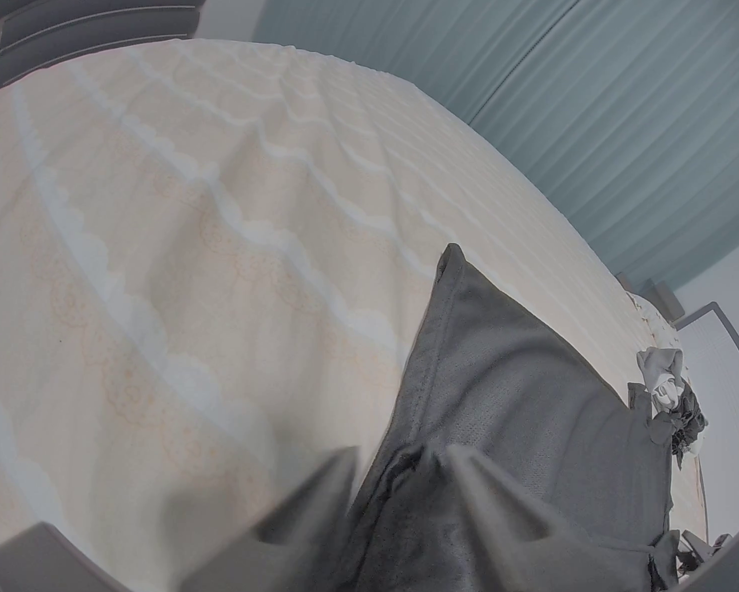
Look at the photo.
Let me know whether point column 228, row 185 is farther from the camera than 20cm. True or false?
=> False.
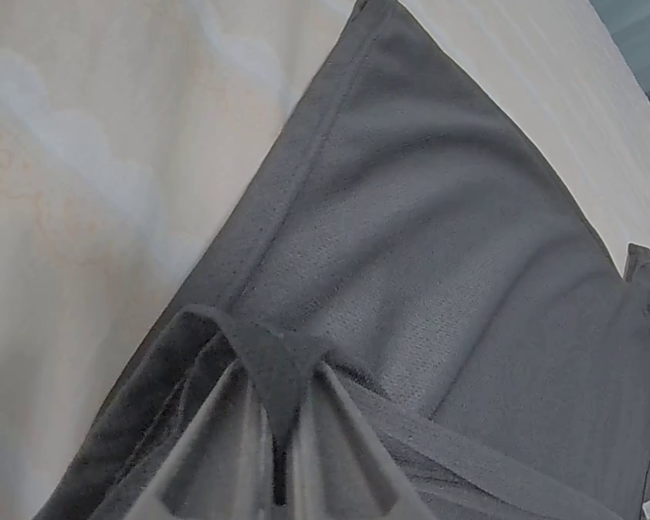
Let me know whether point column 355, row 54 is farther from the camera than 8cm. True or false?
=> True.
